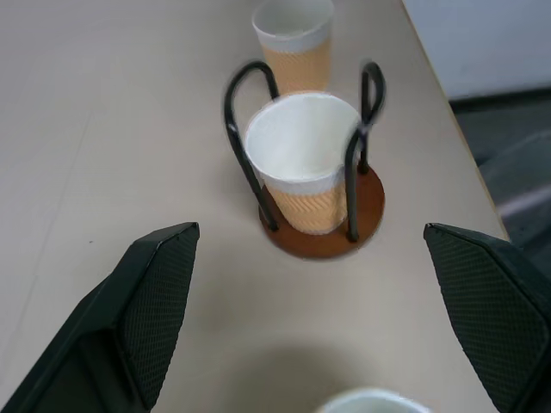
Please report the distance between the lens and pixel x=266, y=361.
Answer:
Around 23.9 centimetres.
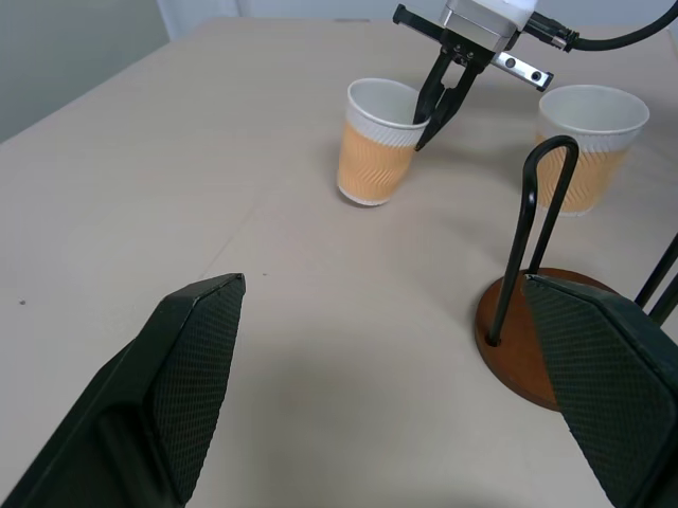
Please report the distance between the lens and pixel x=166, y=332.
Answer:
Around 6.8 centimetres.
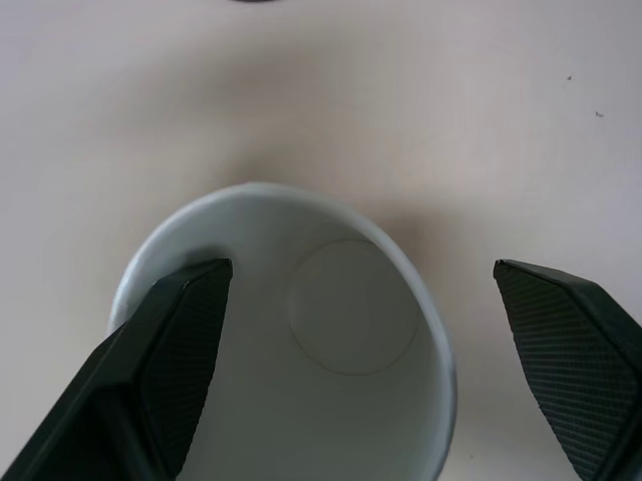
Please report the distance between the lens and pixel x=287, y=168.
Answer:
Around 17.7 centimetres.
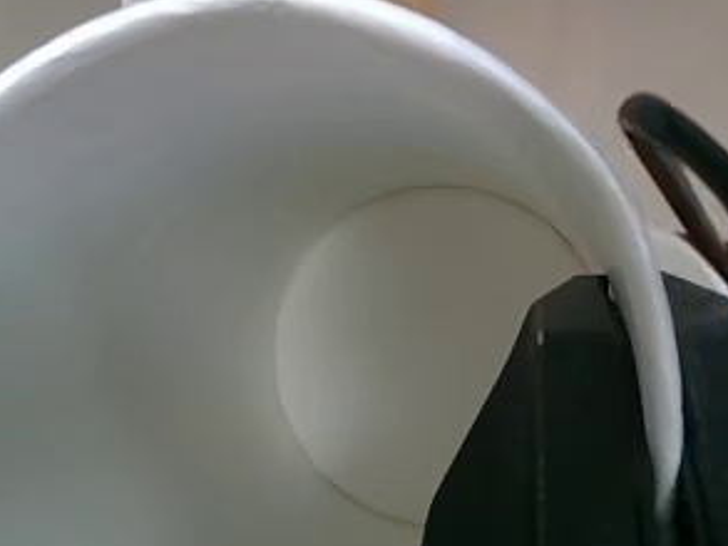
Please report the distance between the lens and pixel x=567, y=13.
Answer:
Around 30.6 centimetres.
